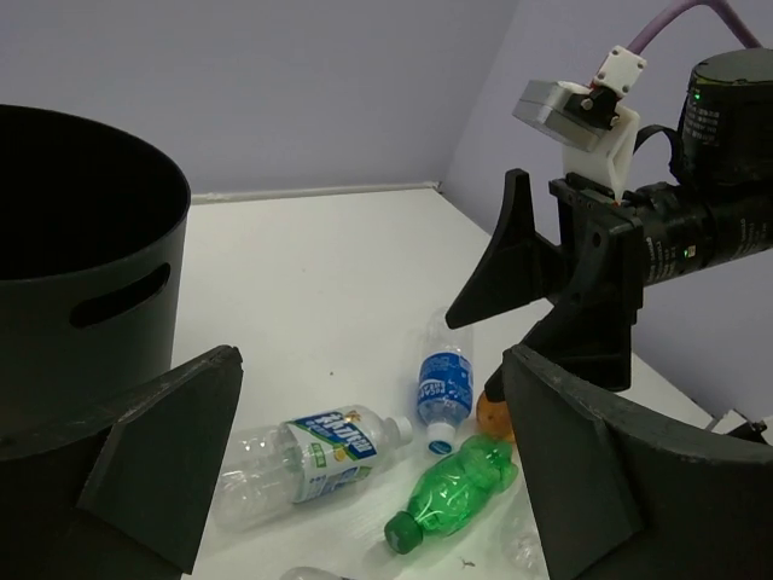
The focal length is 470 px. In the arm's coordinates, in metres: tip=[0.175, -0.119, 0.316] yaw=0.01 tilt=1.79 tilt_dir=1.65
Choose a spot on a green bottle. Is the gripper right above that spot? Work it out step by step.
Green bottle: at (460, 483)
Where the gripper would land: below the picture
Error right in the picture ≈ 0.161 m
Error up in the picture ≈ 0.134 m
Picture right, in the arm's axes = (cos(yaw), sin(yaw)) = (cos(0.01), sin(0.01)) = (1.000, 0.010)
Picture up, in the arm's axes = (-sin(yaw), cos(yaw)) = (-0.010, 1.000)
Move = error right * picture right + error up * picture up = 0.161 * (1.000, 0.010) + 0.134 * (-0.010, 1.000) = (0.160, 0.136) m
New position = tip + move = (0.175, -0.119) + (0.160, 0.136) = (0.335, 0.017) m
Distance to move = sqrt(0.160^2 + 0.136^2) = 0.210 m
Lined up (within 0.02 m)? 0.210 >= 0.02, so no
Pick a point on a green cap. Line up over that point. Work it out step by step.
Green cap: at (404, 534)
Where the gripper would land: below the picture
Error right in the picture ≈ 0.108 m
Error up in the picture ≈ 0.084 m
Picture right, in the arm's axes = (cos(yaw), sin(yaw)) = (cos(0.01), sin(0.01)) = (1.000, 0.010)
Picture up, in the arm's axes = (-sin(yaw), cos(yaw)) = (-0.010, 1.000)
Move = error right * picture right + error up * picture up = 0.108 * (1.000, 0.010) + 0.084 * (-0.010, 1.000) = (0.107, 0.085) m
New position = tip + move = (0.175, -0.119) + (0.107, 0.085) = (0.282, -0.034) m
Distance to move = sqrt(0.107^2 + 0.085^2) = 0.137 m
Lined up to begin with (within 0.02 m)? 0.137 >= 0.02, so no
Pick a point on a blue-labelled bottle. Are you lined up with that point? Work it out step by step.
Blue-labelled bottle: at (447, 369)
Where the gripper would land: below the picture
Error right in the picture ≈ 0.160 m
Error up in the picture ≈ 0.273 m
Picture right, in the arm's axes = (cos(yaw), sin(yaw)) = (cos(0.01), sin(0.01)) = (1.000, 0.010)
Picture up, in the arm's axes = (-sin(yaw), cos(yaw)) = (-0.010, 1.000)
Move = error right * picture right + error up * picture up = 0.160 * (1.000, 0.010) + 0.273 * (-0.010, 1.000) = (0.157, 0.275) m
New position = tip + move = (0.175, -0.119) + (0.157, 0.275) = (0.332, 0.156) m
Distance to move = sqrt(0.157^2 + 0.275^2) = 0.317 m
Lined up (within 0.02 m)? 0.317 >= 0.02, so no
